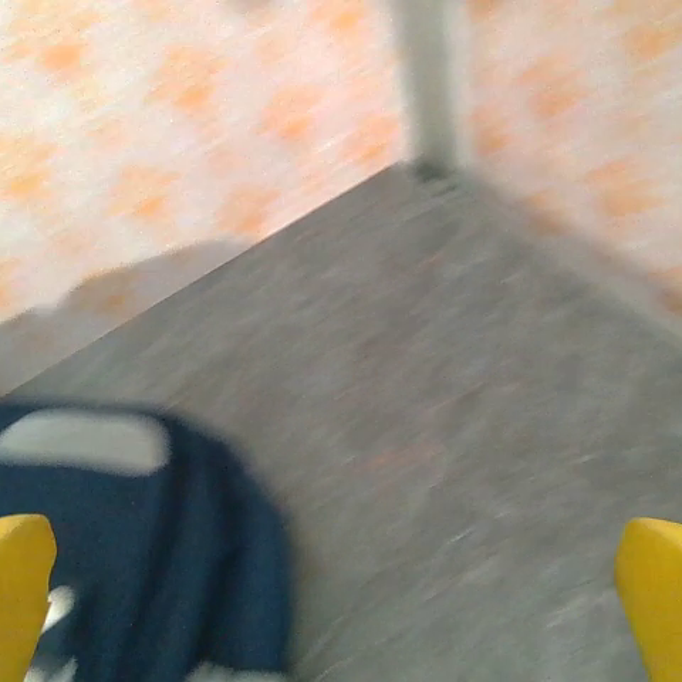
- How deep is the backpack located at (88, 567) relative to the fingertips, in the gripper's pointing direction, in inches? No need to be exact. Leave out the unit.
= 5
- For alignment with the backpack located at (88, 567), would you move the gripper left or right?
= left
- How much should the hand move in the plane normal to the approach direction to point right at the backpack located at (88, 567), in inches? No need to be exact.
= left 5, down 6
